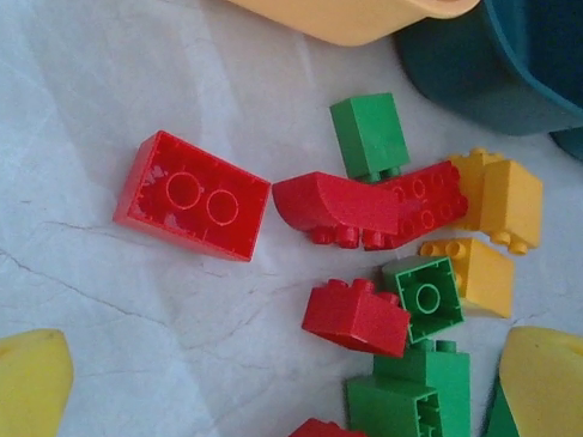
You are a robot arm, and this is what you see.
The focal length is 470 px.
length the flat red brick seen at (193, 195) please

50 millimeters.

How long would a straight line from the tilted red brick seen at (354, 316) to the flat red brick seen at (193, 195) be?

79 millimeters.

What's the flat red brick seen at (193, 195)'s width?

33 millimeters.

